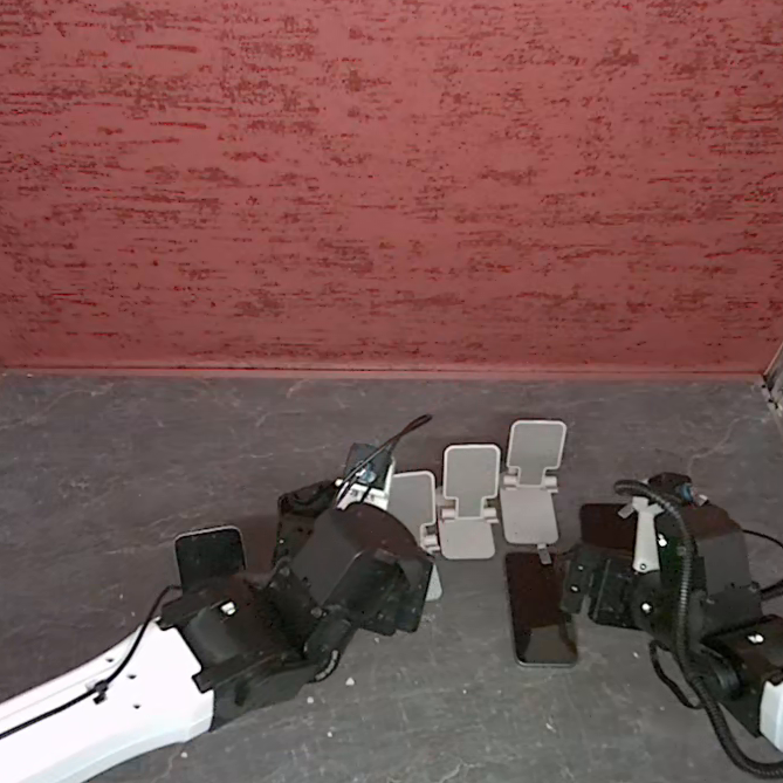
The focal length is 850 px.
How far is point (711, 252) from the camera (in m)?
1.100
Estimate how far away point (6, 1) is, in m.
0.858
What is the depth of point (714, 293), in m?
1.155
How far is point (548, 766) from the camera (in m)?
0.882
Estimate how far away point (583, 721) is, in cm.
91.2
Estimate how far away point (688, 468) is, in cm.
113.4
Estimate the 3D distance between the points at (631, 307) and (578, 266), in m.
0.112
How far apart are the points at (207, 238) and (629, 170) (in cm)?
51.9
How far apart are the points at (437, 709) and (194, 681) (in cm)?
48.9
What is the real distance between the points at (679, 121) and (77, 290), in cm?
77.9
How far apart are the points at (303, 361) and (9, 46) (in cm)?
55.0
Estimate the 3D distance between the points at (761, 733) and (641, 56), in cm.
68.7
